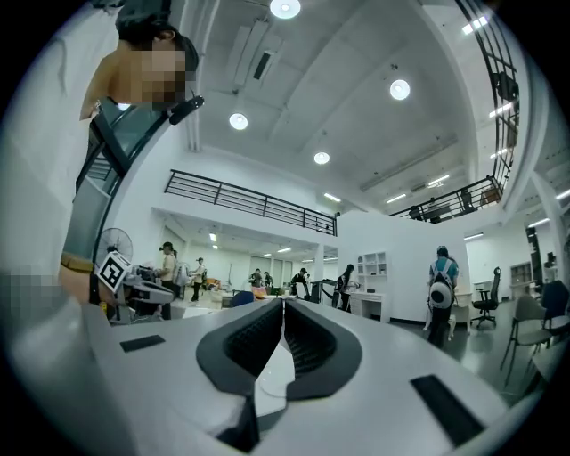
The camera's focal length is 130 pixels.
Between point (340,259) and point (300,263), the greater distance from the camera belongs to point (300,263).
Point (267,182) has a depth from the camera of 462 cm.
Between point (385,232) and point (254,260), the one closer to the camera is point (385,232).
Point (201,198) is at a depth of 350 cm.
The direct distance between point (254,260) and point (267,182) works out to 442 cm.
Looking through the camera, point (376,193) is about 691 cm away.
